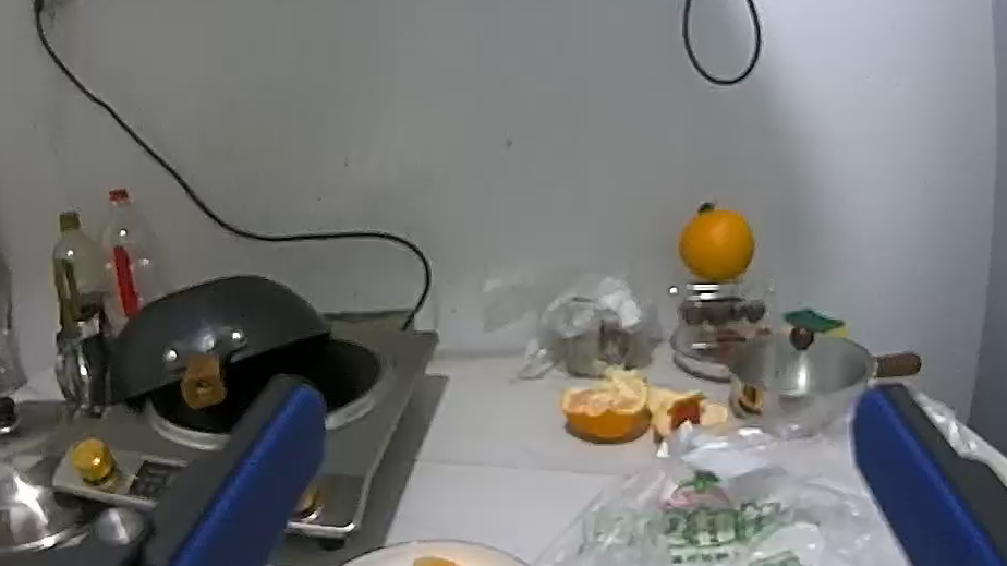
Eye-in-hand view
In this image, which is closer: the crumpled bag or the small steel pot? Use a full sentence.
Of the small steel pot and the crumpled bag, the one nearer the lens is the small steel pot.
Please report the distance between the lens and the induction cooker. (Unit: m) Tell me briefly.
The induction cooker sits 0.570 meters from the camera.
In the real world, how wide is the whole orange, in m? Tell me briefly.
The whole orange is roughly 0.095 meters across.
Compare the depth of the black wok and the whole orange; which is closer to the camera? Use a full sentence.
Checking the black wok against the whole orange, the one with less depth is the black wok.
